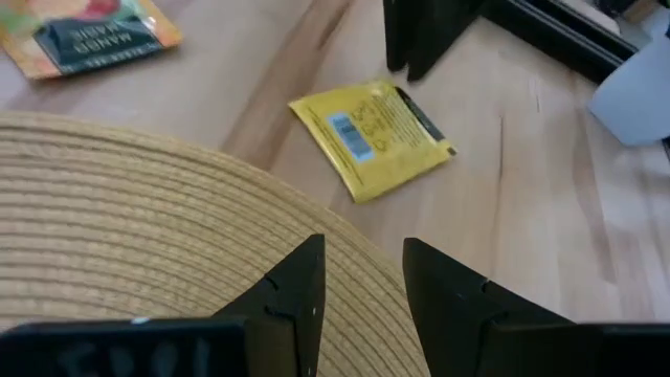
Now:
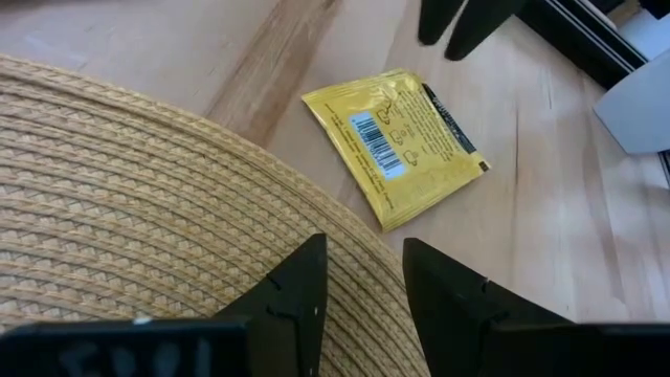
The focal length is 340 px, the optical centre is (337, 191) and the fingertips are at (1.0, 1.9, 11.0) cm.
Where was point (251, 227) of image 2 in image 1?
[261, 233]
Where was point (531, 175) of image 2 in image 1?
[516, 173]
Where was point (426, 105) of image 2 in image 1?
[399, 105]
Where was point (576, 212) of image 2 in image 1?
[564, 205]
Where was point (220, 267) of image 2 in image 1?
[237, 264]
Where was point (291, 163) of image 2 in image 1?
[291, 181]
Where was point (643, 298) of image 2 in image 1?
[637, 282]
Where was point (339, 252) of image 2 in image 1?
[333, 250]
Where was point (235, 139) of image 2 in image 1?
[245, 167]
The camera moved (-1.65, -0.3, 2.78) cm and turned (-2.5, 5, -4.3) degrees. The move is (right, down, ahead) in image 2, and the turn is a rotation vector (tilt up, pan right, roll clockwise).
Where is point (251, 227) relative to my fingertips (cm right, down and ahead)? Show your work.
Match in image 1: (261, 233)
Lens distortion: small
Corrected for the turn = (261, 233) rotated by (2.5, -5, 4.3) degrees = (227, 212)
Parallax in x = 227 − 251 = -24 px
Pixels from centre = 227 − 337 = -110 px
Depth = (focal length × move right − pixels from centre × move ahead) ÷ parallax = (340 × (-1.65) − (-110) × 2.78) ÷ (-24) = (-561 − (-305.8)) ÷ (-24) = -255.2 ÷ (-24) = 10.6 cm
Right of the camera = (x − centre x) × depth ÷ focal length = (251 − 337) × 10.6 ÷ 340 = -2.7 cm
Down from the camera = (y − centre y) × depth ÷ focal length = (227 − 191) × 10.6 ÷ 340 = 1.1 cm
Offset = (right, down, depth) − fingertips = (-2.7, 1.1, 10.6) − (1.0, 1.9, 11.0) = (-3.7, -0.8, -0.4) cm
Would closing now pinch that exact spot? maybe
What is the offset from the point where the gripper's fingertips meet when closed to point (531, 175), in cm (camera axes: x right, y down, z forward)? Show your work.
Match in image 1: (516, 173)
Lens distortion: small
Corrected for the turn = (516, 173) rotated by (2.5, -5, 4.3) degrees = (481, 171)
Parallax in x = 481 − 531 = -50 px
Pixels from centre = 481 − 337 = 144 px
Depth = (focal length × move right − pixels from centre × move ahead) ÷ parallax = (340 × (-1.65) − 144 × 2.78) ÷ (-50) = (-561 − 400.32) ÷ (-50) = -961.32 ÷ (-50) = 19.2 cm
Right of the camera = (x − centre x) × depth ÷ focal length = (531 − 337) × 19.2 ÷ 340 = 11.0 cm
Down from the camera = (y − centre y) × depth ÷ focal length = (175 − 191) × 19.2 ÷ 340 = -0.9 cm
Offset = (right, down, depth) − fingertips = (11.0, -0.9, 19.2) − (1.0, 1.9, 11.0) = (10.0, -2.8, 8.2) cm
Would closing now pinch that exact spot? no
